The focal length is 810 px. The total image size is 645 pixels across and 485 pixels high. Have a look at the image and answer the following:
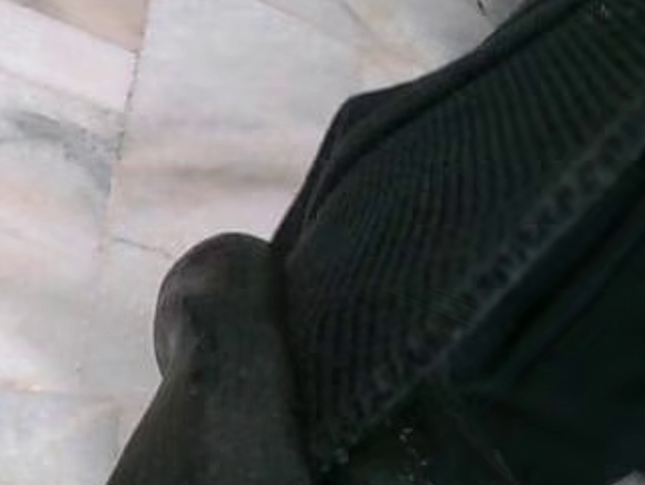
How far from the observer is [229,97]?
101.4 centimetres

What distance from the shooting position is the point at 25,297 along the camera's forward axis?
2.482 ft

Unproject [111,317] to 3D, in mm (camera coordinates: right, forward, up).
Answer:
(-210, 786, -76)

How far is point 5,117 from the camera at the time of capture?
86.0cm

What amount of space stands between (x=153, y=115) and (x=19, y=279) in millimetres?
280

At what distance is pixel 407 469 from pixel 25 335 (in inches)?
29.15

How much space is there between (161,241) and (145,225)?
2.5 cm

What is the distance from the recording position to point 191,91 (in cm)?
99.5

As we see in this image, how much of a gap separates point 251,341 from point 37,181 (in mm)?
823

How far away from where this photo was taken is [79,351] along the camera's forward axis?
751 millimetres

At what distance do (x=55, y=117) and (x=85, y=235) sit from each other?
0.158 m

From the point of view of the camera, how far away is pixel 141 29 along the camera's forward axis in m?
1.017

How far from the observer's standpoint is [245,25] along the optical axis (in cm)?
110.2

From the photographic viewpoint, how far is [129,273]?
820 mm

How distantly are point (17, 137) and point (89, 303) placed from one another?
215mm

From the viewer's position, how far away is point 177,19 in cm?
105.7

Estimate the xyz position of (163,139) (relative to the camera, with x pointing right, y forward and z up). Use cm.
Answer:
(-18.7, 93.4, 12.0)

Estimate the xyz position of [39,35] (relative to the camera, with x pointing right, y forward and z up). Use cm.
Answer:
(-34.1, 94.3, 25.0)
